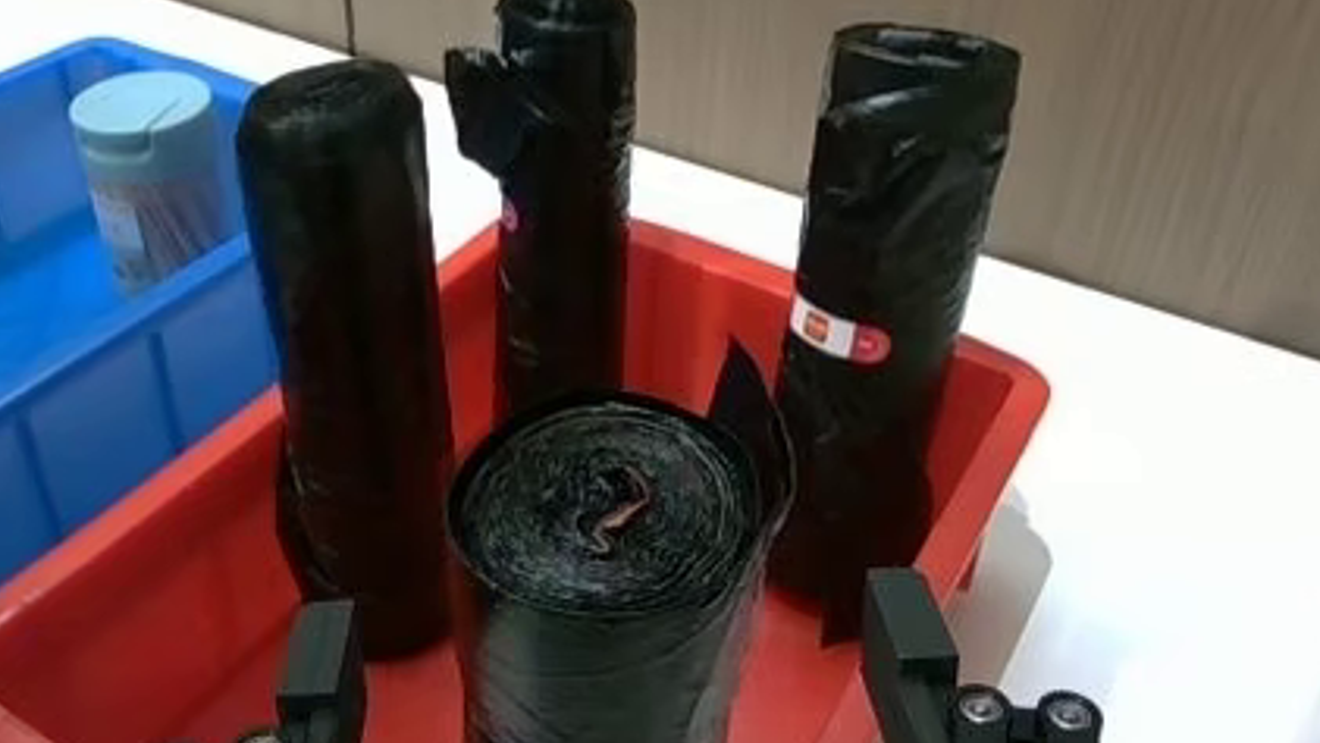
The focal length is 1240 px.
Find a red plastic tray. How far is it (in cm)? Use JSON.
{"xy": [133, 644], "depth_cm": 29.6}
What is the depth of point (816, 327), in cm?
31.7
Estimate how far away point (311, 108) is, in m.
0.260
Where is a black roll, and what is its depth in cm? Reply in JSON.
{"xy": [327, 142], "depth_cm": 25.7}
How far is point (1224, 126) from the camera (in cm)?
44.3
